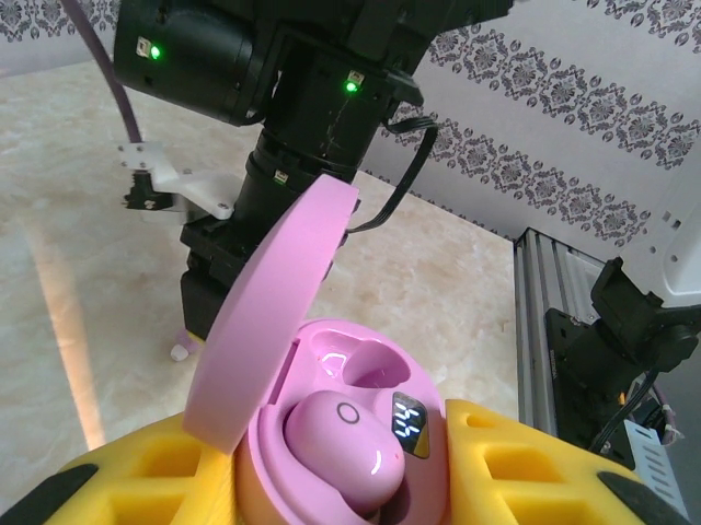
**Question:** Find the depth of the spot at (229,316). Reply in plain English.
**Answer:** It's roughly 0.067 metres from the lens.

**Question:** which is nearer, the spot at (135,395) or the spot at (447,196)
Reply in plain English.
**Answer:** The spot at (135,395) is closer.

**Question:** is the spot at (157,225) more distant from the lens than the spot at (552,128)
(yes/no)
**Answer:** no

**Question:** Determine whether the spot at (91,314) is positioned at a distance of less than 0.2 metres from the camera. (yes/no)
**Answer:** no

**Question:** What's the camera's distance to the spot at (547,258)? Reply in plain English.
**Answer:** It's 0.655 metres away.

